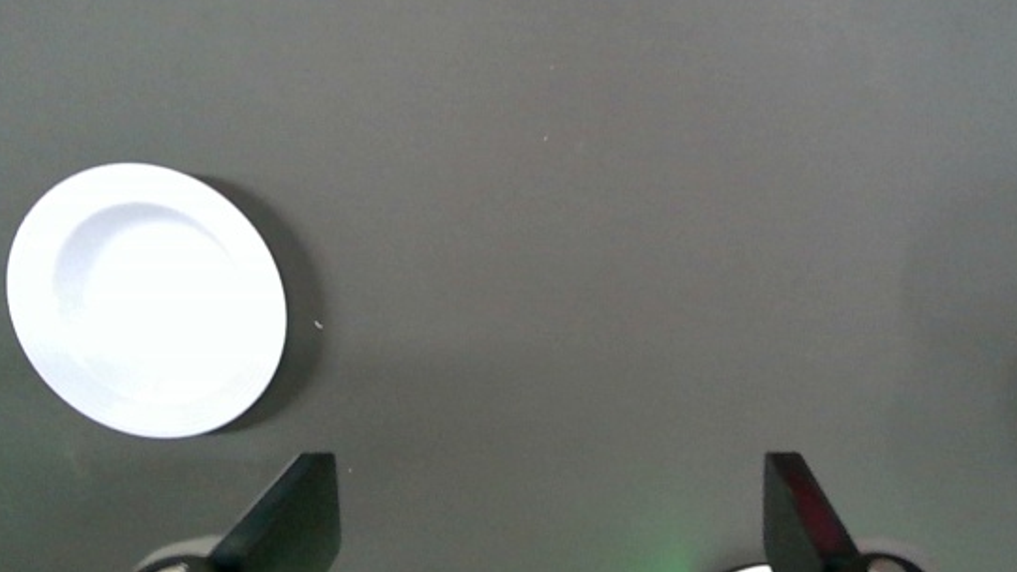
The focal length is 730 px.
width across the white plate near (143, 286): 0.221m
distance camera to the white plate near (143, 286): 0.581m
